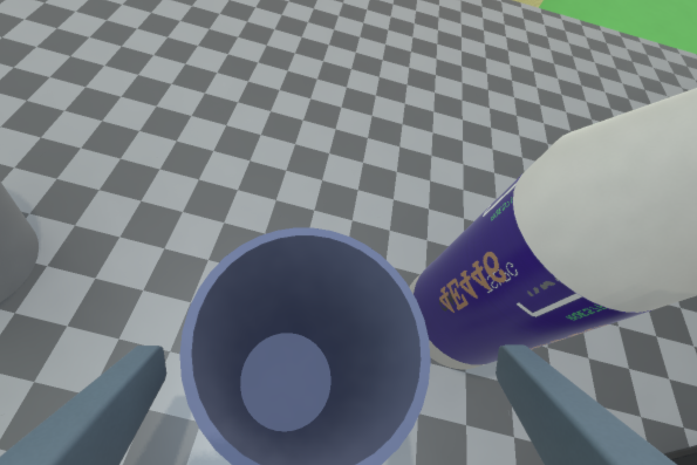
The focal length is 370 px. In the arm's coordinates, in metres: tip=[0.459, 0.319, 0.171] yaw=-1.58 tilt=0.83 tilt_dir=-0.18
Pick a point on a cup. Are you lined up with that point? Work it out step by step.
Cup: at (305, 358)
Going straight down, the gripper lands at: (295, 395)
Offset right in the image: about 0.004 m
Offset up in the image: about 0.017 m
Image right, in the arm's axes = (cos(yaw), sin(yaw)) = (cos(-1.58), sin(-1.58)) = (-0.009, -1.000)
Image up, in the arm's axes = (-sin(yaw), cos(yaw)) = (1.000, -0.009)
Move = offset right * image right + offset up * image up = 0.004 * (-0.009, -1.000) + 0.017 * (1.000, -0.009) = (0.017, -0.004) m
Goal = tip + move = (0.459, 0.319) + (0.017, -0.004) = (0.476, 0.315) m
Length of the move = sqrt(0.017^2 + (-0.004)^2) = 0.017 m
Lined up (within 0.02 m)? 0.017 < 0.02, so yes
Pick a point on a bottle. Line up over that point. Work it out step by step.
Bottle: at (574, 239)
Going straight down, the gripper lands at: (295, 395)
Offset right in the image: about 0.067 m
Offset up in the image: about 0.031 m
Image right, in the arm's axes = (cos(yaw), sin(yaw)) = (cos(-1.58), sin(-1.58)) = (-0.009, -1.000)
Image up, in the arm's axes = (-sin(yaw), cos(yaw)) = (1.000, -0.009)
Move = offset right * image right + offset up * image up = 0.067 * (-0.009, -1.000) + 0.031 * (1.000, -0.009) = (0.030, -0.067) m
Goal = tip + move = (0.459, 0.319) + (0.030, -0.067) = (0.489, 0.252) m
Length of the move = sqrt(0.030^2 + (-0.067)^2) = 0.073 m
Lined up to begin with (within 0.02 m)? 0.073 >= 0.02, so no
